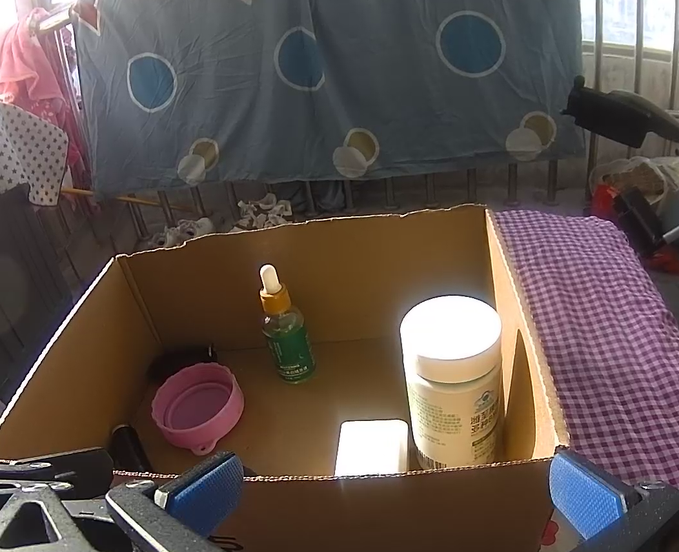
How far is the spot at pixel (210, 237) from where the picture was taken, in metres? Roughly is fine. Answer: 0.35 meters
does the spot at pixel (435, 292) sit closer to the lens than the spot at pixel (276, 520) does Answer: no
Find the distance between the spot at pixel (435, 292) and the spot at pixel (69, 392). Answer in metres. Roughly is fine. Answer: 0.27 meters
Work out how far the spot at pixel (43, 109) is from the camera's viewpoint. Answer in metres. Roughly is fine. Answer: 1.47 meters
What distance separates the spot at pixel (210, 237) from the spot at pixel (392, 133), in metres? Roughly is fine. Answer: 1.22 meters
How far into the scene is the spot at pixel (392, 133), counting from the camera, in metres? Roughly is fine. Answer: 1.47 meters
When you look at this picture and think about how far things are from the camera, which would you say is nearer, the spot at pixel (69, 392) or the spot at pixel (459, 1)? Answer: the spot at pixel (69, 392)
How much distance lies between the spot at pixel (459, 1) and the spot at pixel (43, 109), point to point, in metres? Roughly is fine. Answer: 1.45 meters
